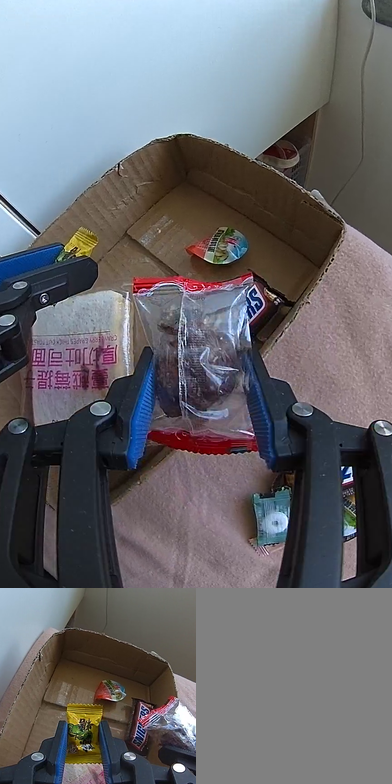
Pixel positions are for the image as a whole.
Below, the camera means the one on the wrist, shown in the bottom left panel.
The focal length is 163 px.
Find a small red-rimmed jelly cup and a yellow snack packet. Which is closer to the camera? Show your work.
Small red-rimmed jelly cup: at (110, 690), depth ~ 21.1 cm
Yellow snack packet: at (84, 735), depth ~ 11.4 cm
Compare the depths: 11.4 < 21.1
Closer: yellow snack packet
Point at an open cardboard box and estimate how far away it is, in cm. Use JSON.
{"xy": [28, 698], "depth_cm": 16.8}
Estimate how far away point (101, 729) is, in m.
0.108
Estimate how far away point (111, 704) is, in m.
0.225
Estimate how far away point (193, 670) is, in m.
0.758
